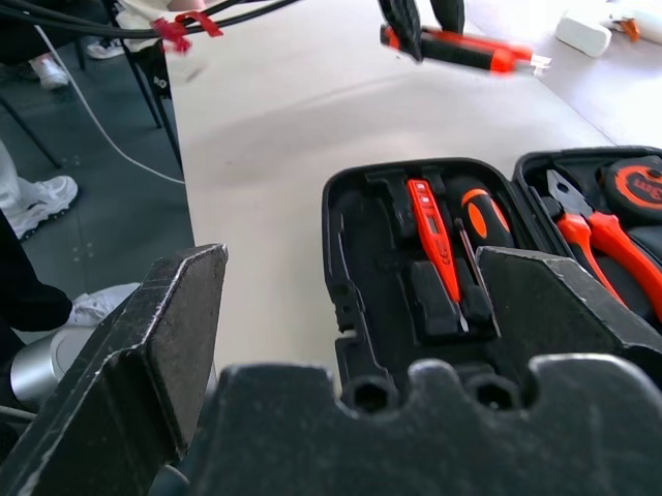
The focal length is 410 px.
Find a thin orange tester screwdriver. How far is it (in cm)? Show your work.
Pixel: (429, 233)
Edges: (422, 244), (448, 237)
Size in the image = √((448 - 422)² + (244 - 237)²) = 27 px
Actual size ≈ 1.9 cm
Depth = focal length × actual size / size in the image = 410 × 1.9 / 27 = 28.9 cm
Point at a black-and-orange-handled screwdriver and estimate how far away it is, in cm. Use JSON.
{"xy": [477, 221], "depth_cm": 27.7}
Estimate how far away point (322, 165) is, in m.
0.345
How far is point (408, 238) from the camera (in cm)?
27.6
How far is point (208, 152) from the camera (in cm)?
36.0
